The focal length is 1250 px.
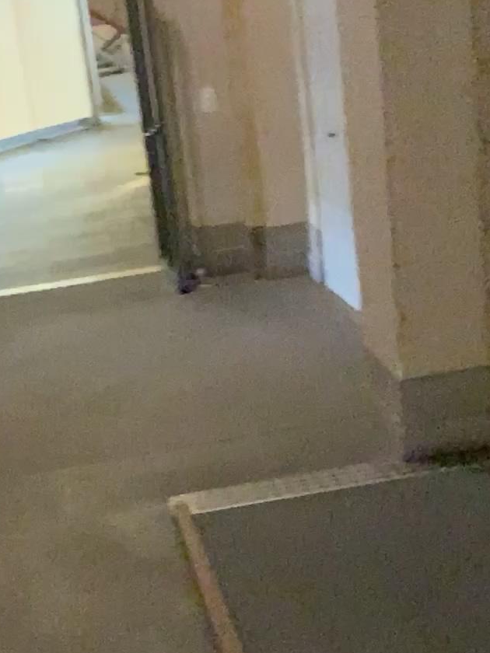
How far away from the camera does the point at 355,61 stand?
4.71m

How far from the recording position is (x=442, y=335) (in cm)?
489

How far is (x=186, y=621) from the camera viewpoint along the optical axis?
3898 millimetres

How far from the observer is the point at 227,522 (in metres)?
4.39

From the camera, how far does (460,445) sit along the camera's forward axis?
194 inches

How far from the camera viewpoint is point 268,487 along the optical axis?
475 cm

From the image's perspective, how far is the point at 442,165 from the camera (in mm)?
4653

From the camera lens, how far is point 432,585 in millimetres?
3699
